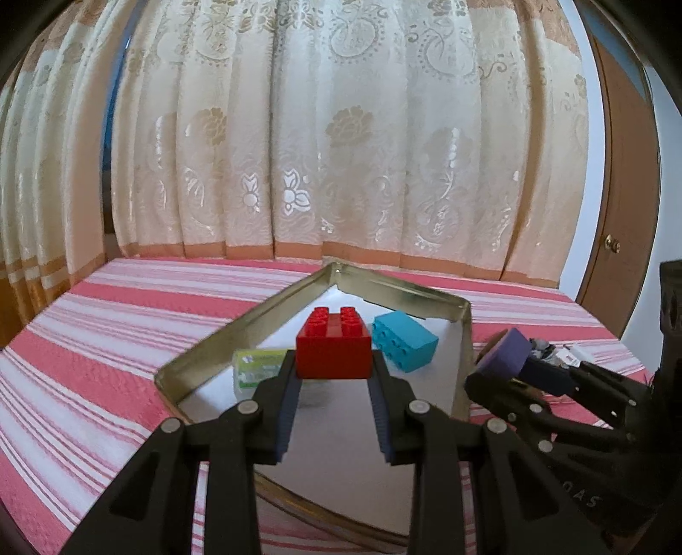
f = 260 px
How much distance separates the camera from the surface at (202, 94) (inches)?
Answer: Looks like 12.7 in.
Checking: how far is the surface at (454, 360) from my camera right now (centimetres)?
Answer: The depth is 26.3 cm.
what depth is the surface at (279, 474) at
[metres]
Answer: I'd estimate 0.136 m.
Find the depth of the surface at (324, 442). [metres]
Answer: Approximately 0.165 m.
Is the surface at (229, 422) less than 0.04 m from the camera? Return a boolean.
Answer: false
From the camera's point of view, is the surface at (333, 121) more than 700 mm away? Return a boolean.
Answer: false
